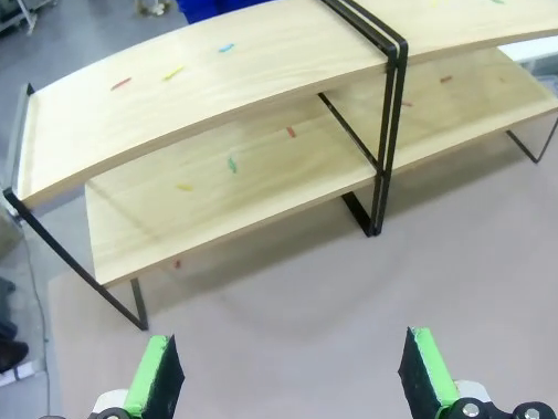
Input: Work out how far the shelves at (262, 74) is from the camera's viewpoint. I need it in mm.
Output: ~388 millimeters
Input: Depth reading at point (28, 247)? I need it in mm.
Output: ~1727 millimeters
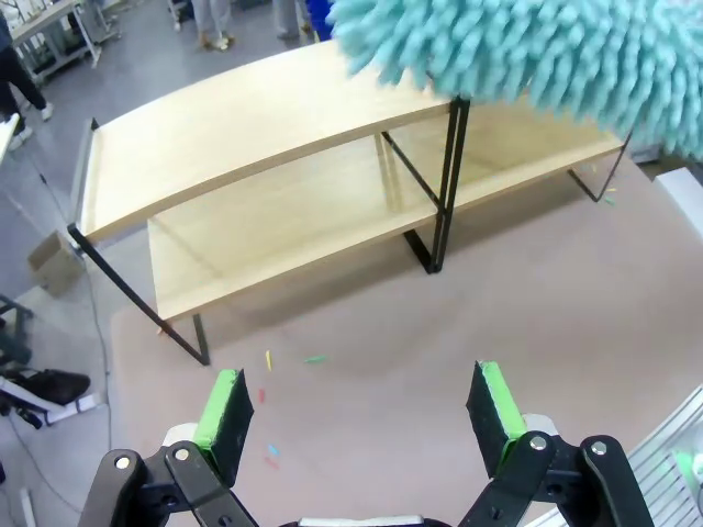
Input: Work out how far the shelves at (253, 120) is from the camera's viewpoint. I need it in mm.
Output: ~384 millimeters
Input: Depth reading at point (529, 383)? I need it in mm.
Output: ~554 millimeters
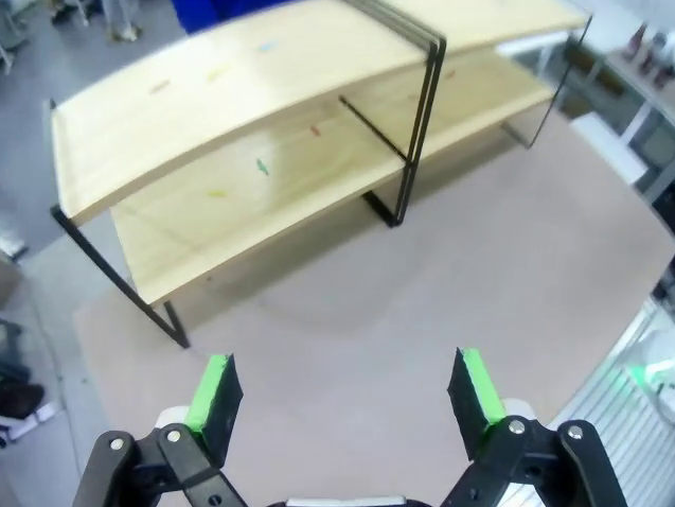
Input: Work out how far the shelves at (212, 116) is from the camera's viewpoint. I need it in mm.
Output: ~321 millimeters
Input: Depth reading at point (66, 135)? I need it in mm.
Output: ~320 millimeters
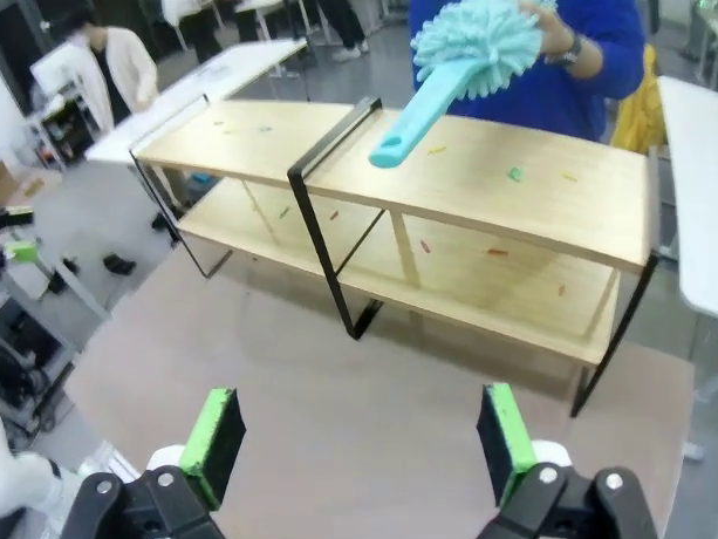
Input: Work out how far point (704, 210) is from the camera's viewpoint. I need it in mm.
Output: ~731 millimeters
Input: Depth reading at point (238, 462)? I need it in mm.
Output: ~635 millimeters
